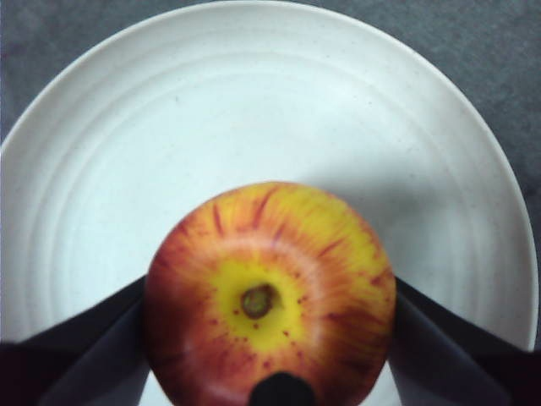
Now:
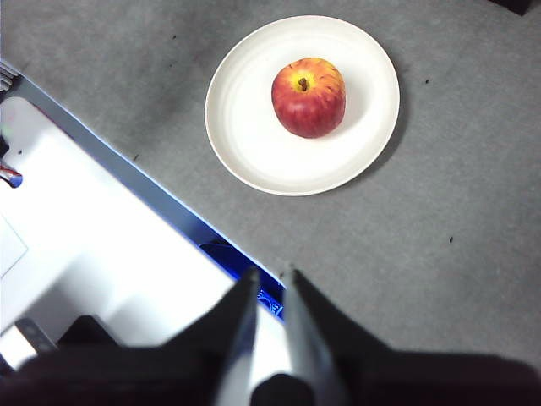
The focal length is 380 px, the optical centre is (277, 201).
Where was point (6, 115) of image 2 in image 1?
out of view
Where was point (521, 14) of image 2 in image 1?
out of view
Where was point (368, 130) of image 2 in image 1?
hidden
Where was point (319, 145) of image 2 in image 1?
hidden
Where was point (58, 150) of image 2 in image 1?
out of view
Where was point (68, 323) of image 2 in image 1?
out of view
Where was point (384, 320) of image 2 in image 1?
out of view
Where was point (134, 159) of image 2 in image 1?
out of view
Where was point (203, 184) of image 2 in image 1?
out of view
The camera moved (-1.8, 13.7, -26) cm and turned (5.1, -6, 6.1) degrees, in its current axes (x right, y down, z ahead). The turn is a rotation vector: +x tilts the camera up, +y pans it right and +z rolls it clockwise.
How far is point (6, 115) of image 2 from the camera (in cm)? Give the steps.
Same point in image 1: out of view, so can't triangulate
Depth by eye ~ 49.2 cm
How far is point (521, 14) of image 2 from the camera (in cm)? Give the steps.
Same point in image 1: out of view, so can't triangulate
Depth by eye ~ 38.6 cm
